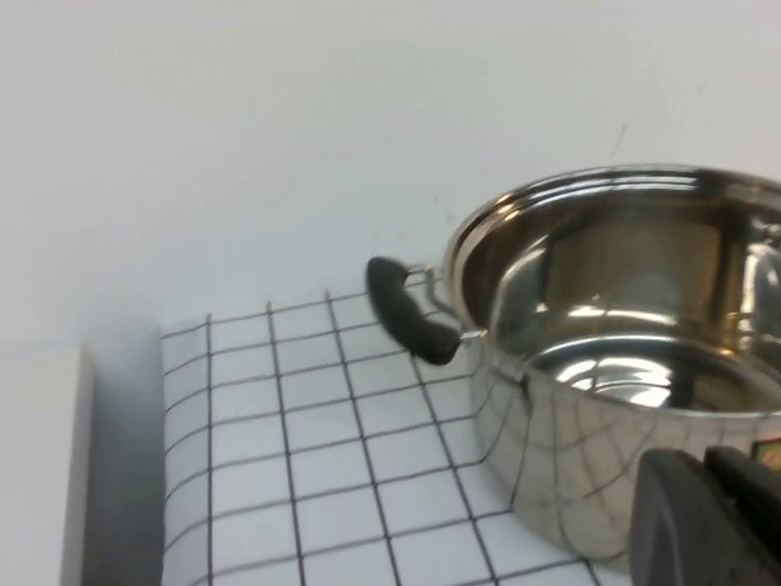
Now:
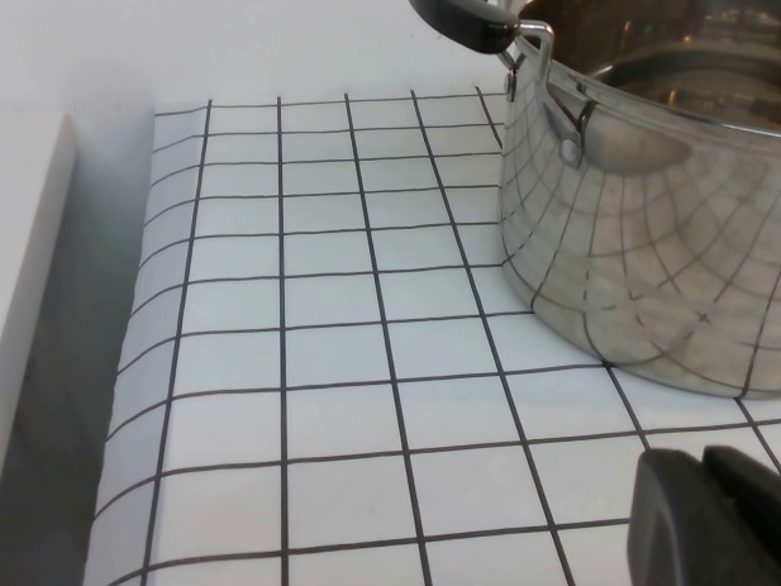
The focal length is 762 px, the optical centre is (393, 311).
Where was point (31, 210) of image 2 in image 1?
[65, 453]
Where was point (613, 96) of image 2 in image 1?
[543, 378]
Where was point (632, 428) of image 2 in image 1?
out of view
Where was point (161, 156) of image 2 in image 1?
[172, 377]
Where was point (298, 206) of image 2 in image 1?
[298, 419]
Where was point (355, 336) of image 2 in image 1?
[363, 554]
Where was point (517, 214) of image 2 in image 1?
[487, 432]
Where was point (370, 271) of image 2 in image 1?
[368, 484]
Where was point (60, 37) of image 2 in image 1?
[72, 286]
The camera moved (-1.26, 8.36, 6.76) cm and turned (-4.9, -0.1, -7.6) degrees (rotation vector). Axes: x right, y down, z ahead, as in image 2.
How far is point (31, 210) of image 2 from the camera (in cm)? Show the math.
Same point in image 1: (65, 453)
Lens distortion: small
With the camera's turn undone = (65, 453) rotated by (4.9, 0.1, 7.6) degrees = (58, 343)
Disparity in y = 343 - 210 = 133 px
Pixels from centre = 343 - 311 = 32 px
Depth = (focal length × move down - pixels from centre × move ahead) / disparity = (762 × 8.36 - 32 × 6.76) / 133 = (6370.32 - 216.32) / 133 = 6154 / 133 = 46.3 cm
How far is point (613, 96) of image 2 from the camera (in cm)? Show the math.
Same point in image 1: (543, 378)
Lens distortion: small
With the camera's turn undone = (543, 378) rotated by (4.9, 0.1, 7.6) degrees = (538, 332)
Disparity in y = 332 - 96 = 236 px
Pixels from centre = 332 - 311 = 21 px
Depth = (focal length × move down - pixels from centre × move ahead) / disparity = (762 × 8.36 - 21 × 6.76) / 236 = (6370.32 - 141.96) / 236 = 6228.36 / 236 = 26.4 cm
